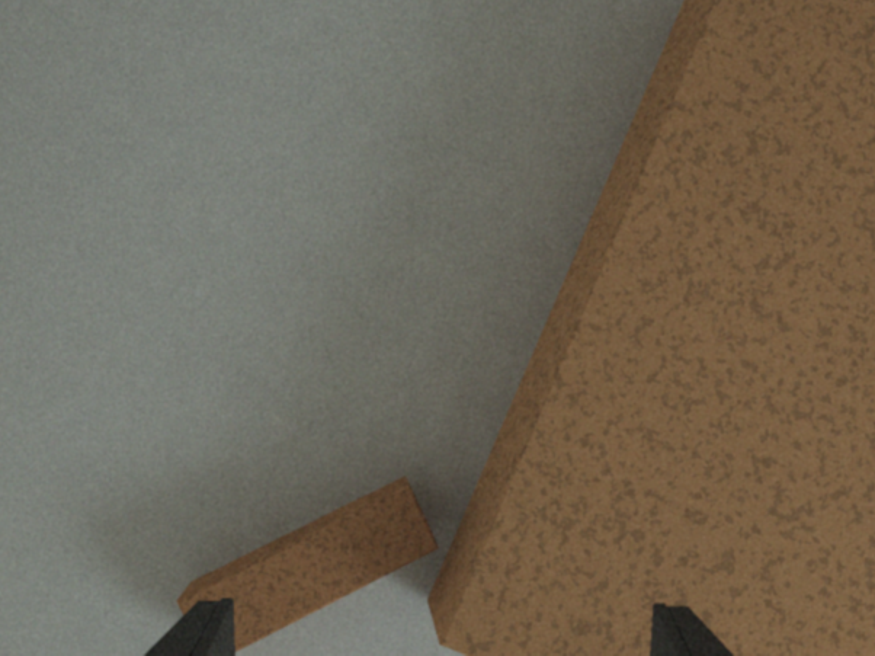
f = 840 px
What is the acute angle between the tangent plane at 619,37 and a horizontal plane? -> 0 deg
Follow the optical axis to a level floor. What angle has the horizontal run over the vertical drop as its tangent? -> 6 deg
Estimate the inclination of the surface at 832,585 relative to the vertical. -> 90 deg
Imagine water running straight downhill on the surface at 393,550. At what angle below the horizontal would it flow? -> 0 deg
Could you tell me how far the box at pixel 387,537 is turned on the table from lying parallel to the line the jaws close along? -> 26 deg
